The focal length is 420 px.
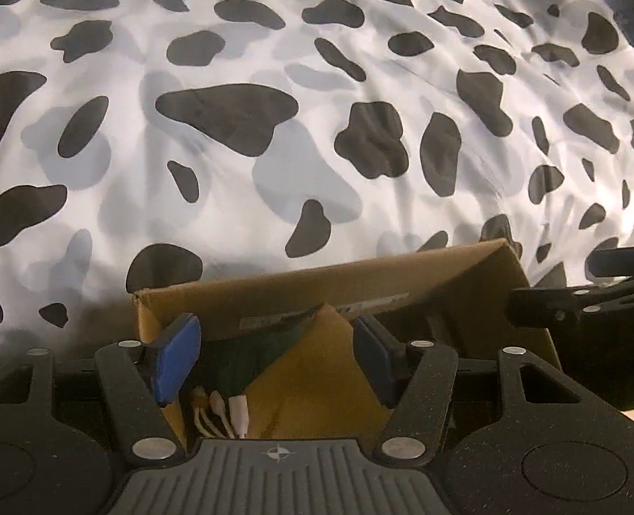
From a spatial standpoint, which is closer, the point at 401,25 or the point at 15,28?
the point at 15,28

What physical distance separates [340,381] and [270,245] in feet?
0.33

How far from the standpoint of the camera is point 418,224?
330 mm

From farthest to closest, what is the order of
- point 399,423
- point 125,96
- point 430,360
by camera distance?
1. point 125,96
2. point 430,360
3. point 399,423

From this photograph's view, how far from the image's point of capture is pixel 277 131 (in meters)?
0.30

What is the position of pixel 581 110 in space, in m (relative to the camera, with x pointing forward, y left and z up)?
(0.433, -0.339, 0.176)

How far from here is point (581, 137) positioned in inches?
16.81

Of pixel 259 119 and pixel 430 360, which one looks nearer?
pixel 430 360

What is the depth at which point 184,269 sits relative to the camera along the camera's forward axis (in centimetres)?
26.0

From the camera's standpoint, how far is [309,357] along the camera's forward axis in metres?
0.24

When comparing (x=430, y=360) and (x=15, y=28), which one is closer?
(x=430, y=360)

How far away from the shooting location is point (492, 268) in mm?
307

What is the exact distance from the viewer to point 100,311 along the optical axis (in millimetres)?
253

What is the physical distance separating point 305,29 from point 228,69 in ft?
0.36

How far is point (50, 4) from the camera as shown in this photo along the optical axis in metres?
0.30

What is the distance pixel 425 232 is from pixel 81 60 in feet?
1.04

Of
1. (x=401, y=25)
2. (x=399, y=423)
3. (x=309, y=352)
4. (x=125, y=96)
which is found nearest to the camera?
(x=399, y=423)

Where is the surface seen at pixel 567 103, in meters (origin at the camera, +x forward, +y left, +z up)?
(0.432, -0.317, 0.183)

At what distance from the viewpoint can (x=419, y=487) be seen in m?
0.05

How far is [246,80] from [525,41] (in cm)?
45.5

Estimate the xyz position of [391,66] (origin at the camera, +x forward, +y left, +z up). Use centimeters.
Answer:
(38.1, -7.7, 18.6)

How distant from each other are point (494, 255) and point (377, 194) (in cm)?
10.3

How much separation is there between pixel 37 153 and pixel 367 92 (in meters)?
0.27
